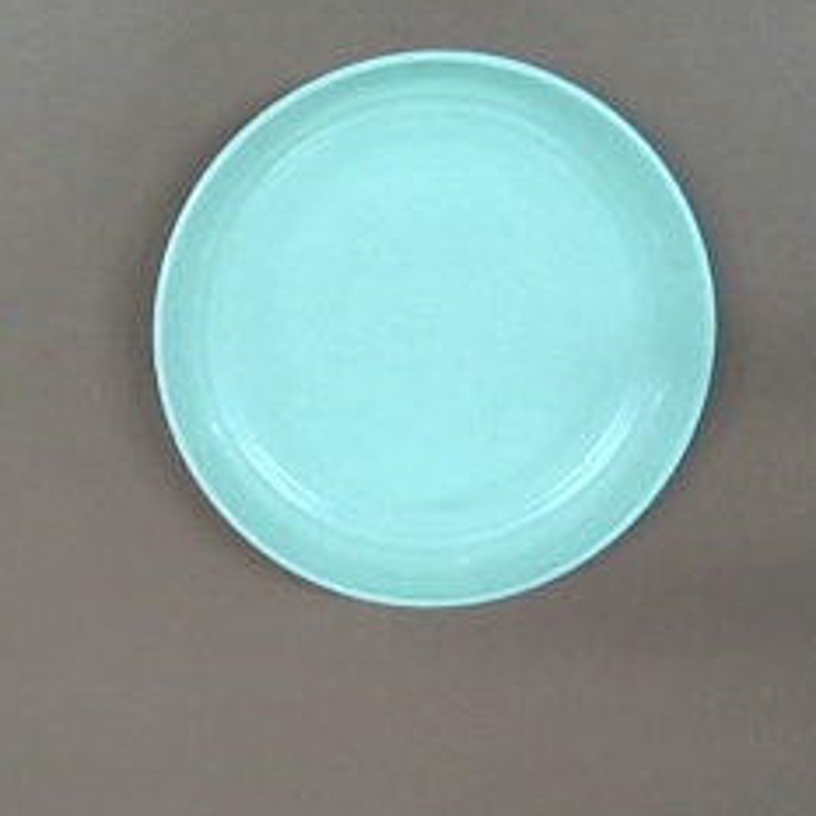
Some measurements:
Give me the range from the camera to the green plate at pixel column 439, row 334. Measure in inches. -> 19.7 in
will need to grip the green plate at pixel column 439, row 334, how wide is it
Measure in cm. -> 19.8 cm
